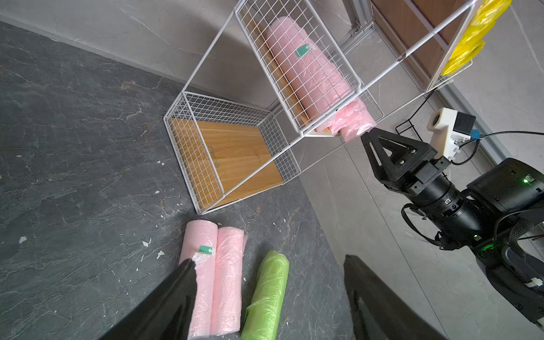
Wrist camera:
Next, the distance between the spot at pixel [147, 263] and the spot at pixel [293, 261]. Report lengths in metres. About 0.324 m
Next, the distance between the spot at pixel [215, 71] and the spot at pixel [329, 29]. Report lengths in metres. About 0.369 m
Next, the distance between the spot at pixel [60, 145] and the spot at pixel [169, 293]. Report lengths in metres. About 0.301 m
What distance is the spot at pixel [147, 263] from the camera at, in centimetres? About 25.7 cm
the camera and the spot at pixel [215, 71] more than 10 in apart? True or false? True
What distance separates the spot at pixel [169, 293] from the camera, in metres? About 0.076 m
